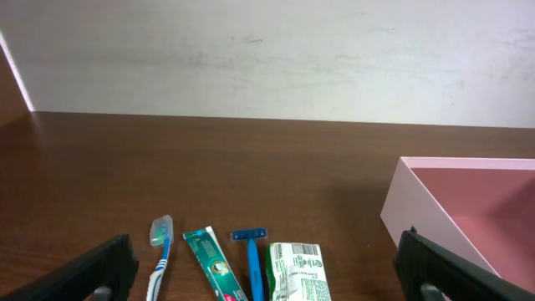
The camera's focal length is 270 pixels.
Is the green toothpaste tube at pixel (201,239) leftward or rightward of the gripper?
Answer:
left
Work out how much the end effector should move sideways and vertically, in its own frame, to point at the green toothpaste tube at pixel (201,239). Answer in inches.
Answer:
left 2.9in, down 5.9in
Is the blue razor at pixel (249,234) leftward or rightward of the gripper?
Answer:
left
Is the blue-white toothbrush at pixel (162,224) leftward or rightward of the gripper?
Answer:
left
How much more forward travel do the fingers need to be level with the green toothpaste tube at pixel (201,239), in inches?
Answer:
6.2in
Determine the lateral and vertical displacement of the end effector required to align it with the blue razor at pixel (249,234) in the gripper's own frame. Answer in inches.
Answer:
left 0.8in, down 6.0in
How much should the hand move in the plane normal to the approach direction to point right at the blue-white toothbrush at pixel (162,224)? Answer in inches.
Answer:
left 4.8in, down 5.6in
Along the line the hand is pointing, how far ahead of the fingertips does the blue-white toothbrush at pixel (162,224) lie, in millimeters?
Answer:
173mm
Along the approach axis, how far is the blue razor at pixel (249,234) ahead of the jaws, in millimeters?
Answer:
169mm
